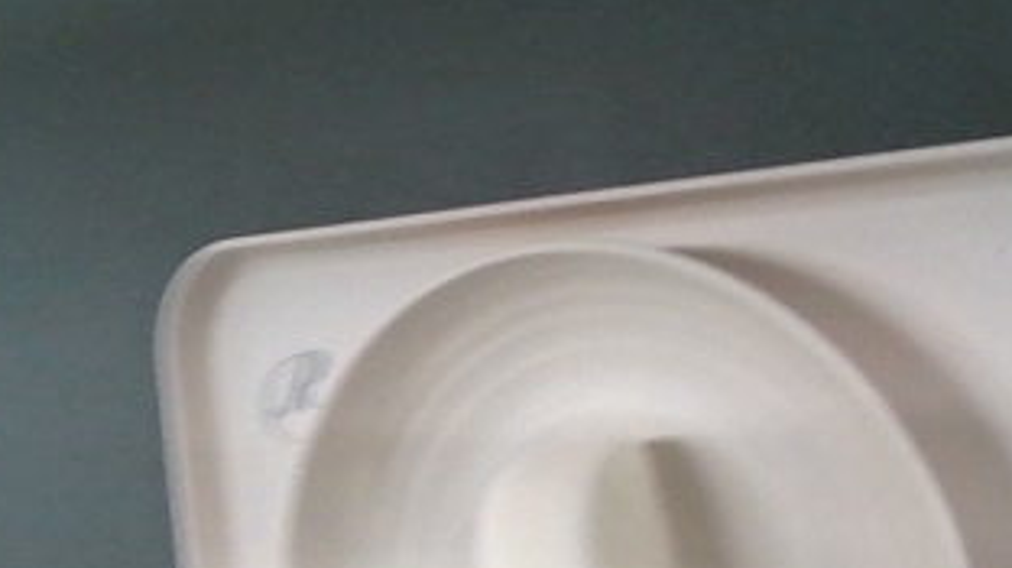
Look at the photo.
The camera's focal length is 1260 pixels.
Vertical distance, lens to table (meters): 0.29
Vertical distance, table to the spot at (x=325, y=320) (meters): 0.00
